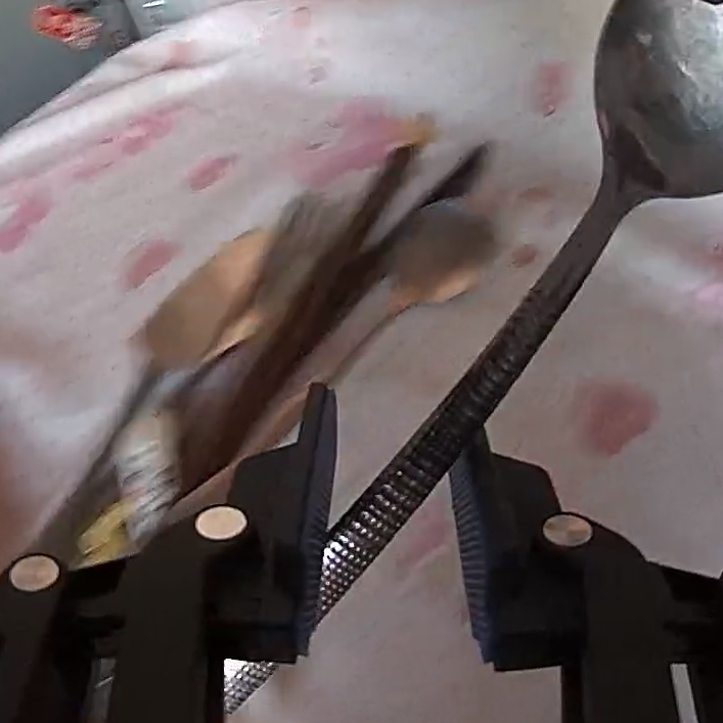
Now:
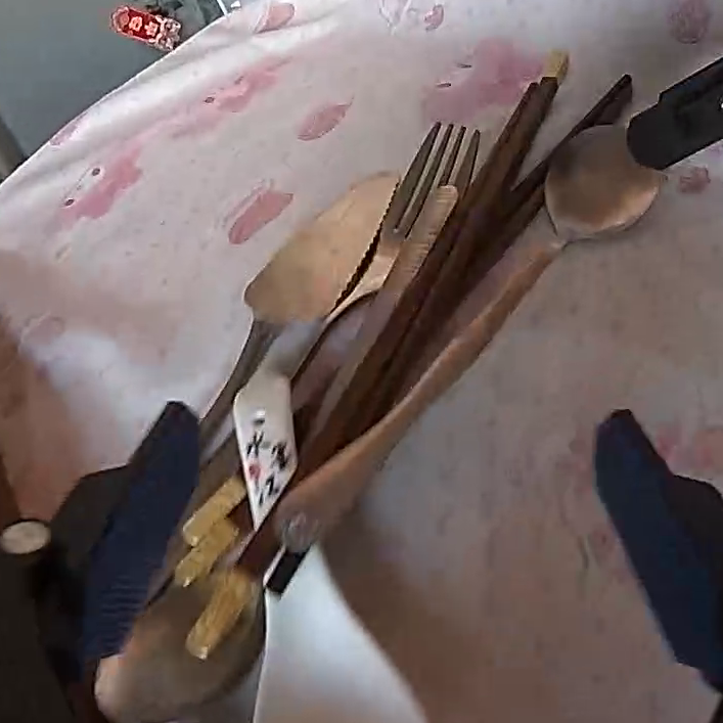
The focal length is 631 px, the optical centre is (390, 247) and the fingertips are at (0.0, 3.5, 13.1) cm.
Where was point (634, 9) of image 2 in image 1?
[495, 82]
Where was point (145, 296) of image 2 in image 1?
[52, 330]
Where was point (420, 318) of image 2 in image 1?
[276, 368]
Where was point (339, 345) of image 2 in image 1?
[212, 387]
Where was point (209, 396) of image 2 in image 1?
[103, 426]
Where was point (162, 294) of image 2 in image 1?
[66, 330]
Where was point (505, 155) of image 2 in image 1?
[357, 224]
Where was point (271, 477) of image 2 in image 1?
[152, 499]
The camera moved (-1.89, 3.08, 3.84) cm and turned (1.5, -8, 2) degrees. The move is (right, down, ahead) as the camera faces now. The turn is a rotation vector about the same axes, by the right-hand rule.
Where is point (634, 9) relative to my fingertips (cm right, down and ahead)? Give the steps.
In image 1: (495, 82)
Lens distortion: too large to triangulate
Estimated depth ≈ 25.9 cm
Right of the camera ≈ 11.2 cm
Down from the camera ≈ -10.9 cm
Offset = (right, down, depth) - fingertips = (11.2, -10.9, 25.9) - (0.0, 3.5, 13.1) = (11.2, -14.4, 12.8) cm
Between the fingers? no
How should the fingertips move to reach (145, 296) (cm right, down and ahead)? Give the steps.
In image 1: (52, 330)
Lens distortion: too large to triangulate
Estimated depth ≈ 23.7 cm
Right of the camera ≈ -9.7 cm
Down from the camera ≈ 1.9 cm
Offset = (right, down, depth) - fingertips = (-9.7, 1.9, 23.7) - (0.0, 3.5, 13.1) = (-9.7, -1.6, 10.6) cm
Between the fingers? no
